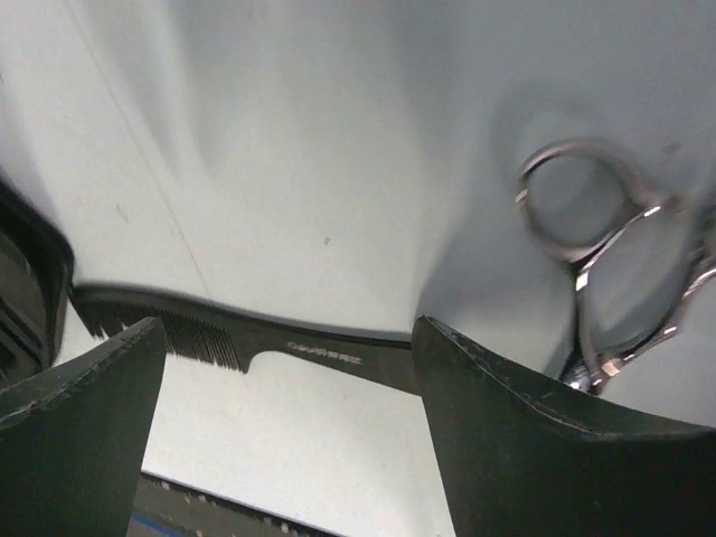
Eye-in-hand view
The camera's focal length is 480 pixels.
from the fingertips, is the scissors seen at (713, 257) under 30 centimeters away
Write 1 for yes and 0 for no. 1
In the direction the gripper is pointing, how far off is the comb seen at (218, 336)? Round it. about 3 centimeters
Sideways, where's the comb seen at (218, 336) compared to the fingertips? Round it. left by 3 centimeters
